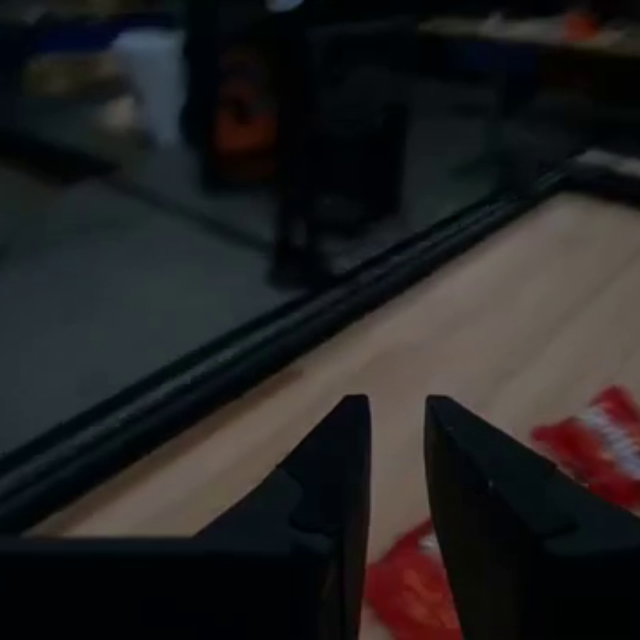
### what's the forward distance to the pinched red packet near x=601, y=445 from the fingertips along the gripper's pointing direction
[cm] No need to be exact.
20 centimetres

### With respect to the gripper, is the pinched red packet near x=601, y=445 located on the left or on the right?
right

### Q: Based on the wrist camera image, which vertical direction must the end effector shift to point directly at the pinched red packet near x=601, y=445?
down

